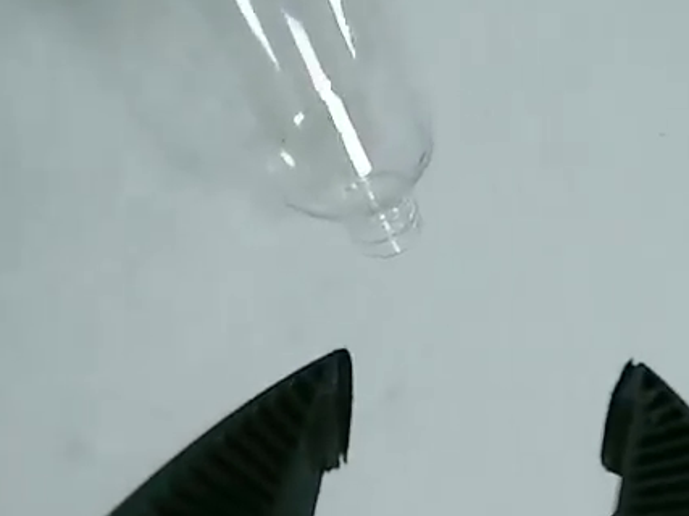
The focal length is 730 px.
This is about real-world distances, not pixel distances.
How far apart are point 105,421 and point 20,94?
0.088 meters

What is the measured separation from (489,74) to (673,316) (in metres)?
0.171

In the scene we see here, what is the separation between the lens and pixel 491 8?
0.661 ft

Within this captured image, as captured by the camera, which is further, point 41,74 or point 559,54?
point 559,54

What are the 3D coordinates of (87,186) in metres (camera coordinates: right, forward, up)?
(-0.058, 0.171, 0.016)

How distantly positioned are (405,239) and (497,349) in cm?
7.1

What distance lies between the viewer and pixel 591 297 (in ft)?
0.926

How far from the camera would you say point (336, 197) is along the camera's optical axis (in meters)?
0.204

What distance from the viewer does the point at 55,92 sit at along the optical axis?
160mm

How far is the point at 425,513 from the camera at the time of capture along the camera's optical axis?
289mm

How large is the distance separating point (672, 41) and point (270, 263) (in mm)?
154

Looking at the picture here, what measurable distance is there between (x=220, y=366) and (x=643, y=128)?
0.547 ft

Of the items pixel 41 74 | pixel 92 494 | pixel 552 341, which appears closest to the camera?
pixel 41 74

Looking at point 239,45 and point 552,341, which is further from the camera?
point 552,341

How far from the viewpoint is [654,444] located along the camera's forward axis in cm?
10.0

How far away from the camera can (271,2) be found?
17.3 centimetres

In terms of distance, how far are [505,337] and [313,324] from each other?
0.277 feet

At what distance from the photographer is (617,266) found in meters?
0.281

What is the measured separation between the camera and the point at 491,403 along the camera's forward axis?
28.0cm

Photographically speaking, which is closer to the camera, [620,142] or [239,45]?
[239,45]

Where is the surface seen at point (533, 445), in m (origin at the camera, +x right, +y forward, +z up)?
(0.082, 0.307, -0.082)

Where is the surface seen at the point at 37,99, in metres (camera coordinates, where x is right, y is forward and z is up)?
(-0.063, 0.159, 0.033)

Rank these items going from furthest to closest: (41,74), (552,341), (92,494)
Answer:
(552,341) > (92,494) > (41,74)
